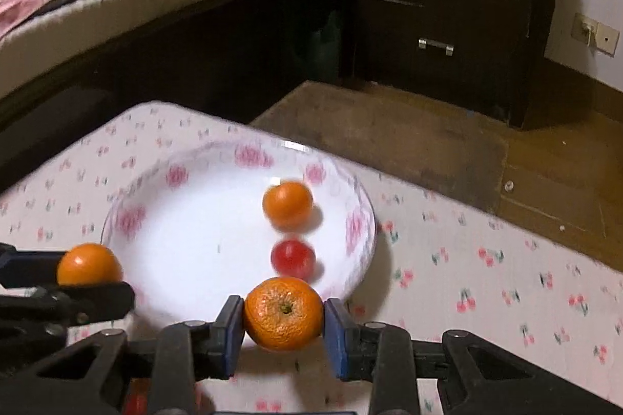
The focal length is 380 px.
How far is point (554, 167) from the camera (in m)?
0.754
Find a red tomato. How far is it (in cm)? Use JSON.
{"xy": [293, 258], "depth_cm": 22.9}
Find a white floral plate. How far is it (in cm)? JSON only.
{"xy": [191, 237], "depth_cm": 27.3}
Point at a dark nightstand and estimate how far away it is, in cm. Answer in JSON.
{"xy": [450, 4], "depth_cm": 74.8}
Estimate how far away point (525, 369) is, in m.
0.065
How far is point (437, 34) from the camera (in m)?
0.817
